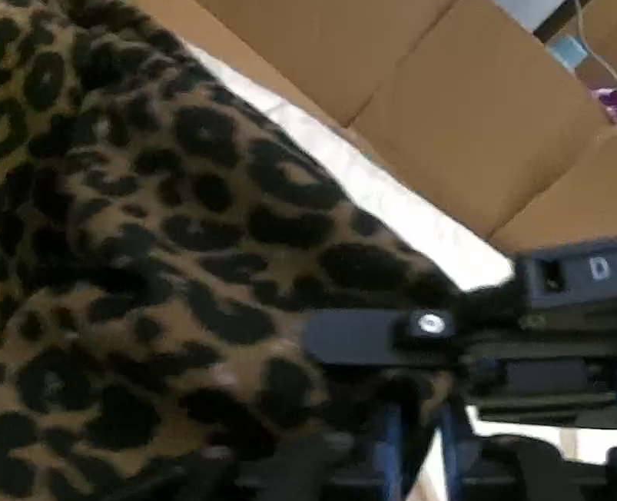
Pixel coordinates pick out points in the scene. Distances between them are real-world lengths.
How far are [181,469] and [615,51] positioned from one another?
869mm

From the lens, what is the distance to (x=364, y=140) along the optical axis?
0.638m

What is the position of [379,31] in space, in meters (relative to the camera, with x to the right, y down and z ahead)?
(0.069, -0.235, 0.578)

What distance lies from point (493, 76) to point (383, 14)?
136 mm

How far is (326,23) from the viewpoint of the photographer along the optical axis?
23.50 inches

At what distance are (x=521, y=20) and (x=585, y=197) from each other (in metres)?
0.213

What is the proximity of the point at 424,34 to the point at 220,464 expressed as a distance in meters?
0.556

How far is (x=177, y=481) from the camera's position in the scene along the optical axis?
0.287ft

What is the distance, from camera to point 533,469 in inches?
3.22

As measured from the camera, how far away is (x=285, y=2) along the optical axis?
0.604 m

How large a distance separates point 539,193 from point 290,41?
32.9 cm

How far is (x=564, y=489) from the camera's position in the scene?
7.4 cm

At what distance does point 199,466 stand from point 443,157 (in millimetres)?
559

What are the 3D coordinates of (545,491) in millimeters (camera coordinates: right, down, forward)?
(34, 36, 73)

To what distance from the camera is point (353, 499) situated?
90 millimetres

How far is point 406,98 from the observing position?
1.959ft

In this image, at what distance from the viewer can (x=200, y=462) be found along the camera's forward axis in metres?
0.092

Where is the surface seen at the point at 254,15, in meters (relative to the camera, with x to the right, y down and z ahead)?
(-0.071, -0.272, 0.625)
